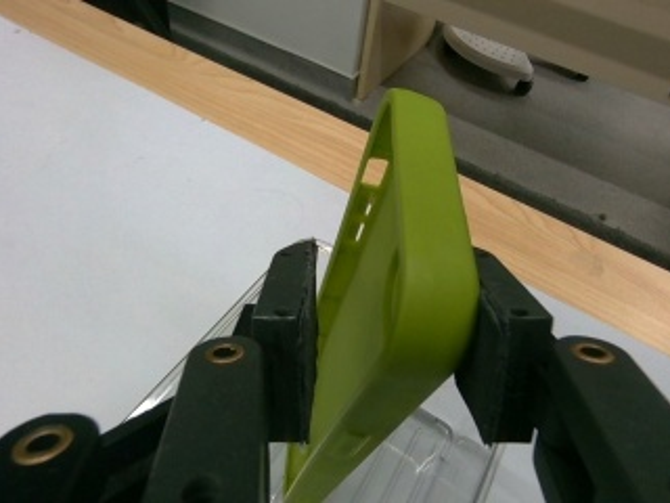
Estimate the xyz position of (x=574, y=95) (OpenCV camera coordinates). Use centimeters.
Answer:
(91.8, -59.7, 171.8)

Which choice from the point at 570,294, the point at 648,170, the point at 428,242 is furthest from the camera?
the point at 648,170

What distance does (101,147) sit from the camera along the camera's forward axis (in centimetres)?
31.5

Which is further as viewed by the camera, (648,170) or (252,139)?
(648,170)

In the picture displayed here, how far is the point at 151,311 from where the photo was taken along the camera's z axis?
0.24 metres

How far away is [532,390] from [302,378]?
3.8cm

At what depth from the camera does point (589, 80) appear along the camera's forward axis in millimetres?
1806

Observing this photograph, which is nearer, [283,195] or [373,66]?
[283,195]

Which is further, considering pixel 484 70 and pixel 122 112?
pixel 484 70

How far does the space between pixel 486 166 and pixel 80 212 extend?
50.56 inches

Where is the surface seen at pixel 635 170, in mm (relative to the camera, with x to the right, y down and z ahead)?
(969, -260, 1444)

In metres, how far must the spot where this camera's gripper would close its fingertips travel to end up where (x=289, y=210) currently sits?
0.19

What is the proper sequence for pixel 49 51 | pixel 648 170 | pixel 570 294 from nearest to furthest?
pixel 570 294 < pixel 49 51 < pixel 648 170

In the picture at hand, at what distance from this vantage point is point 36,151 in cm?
30.5

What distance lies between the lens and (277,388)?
77 mm

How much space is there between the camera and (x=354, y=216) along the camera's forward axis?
0.17 meters

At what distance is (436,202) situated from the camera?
0.306ft

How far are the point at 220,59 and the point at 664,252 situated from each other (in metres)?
1.52

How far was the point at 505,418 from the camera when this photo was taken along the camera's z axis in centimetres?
7.4

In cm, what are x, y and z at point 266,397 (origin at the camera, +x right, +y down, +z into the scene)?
(-1.0, 2.1, 6.6)

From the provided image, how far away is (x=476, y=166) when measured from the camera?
137.2cm

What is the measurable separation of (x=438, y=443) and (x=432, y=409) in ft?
0.05

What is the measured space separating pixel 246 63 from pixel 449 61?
786 millimetres

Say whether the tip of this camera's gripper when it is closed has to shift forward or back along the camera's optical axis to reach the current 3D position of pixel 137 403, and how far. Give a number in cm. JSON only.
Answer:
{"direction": "forward", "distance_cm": 9.3}

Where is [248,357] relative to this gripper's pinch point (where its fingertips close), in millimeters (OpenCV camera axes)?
(-23, 10, -43)

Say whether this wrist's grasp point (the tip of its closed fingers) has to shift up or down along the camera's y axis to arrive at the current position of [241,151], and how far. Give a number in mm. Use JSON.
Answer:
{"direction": "up", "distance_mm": 78}

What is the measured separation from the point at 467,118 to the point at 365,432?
1575 mm
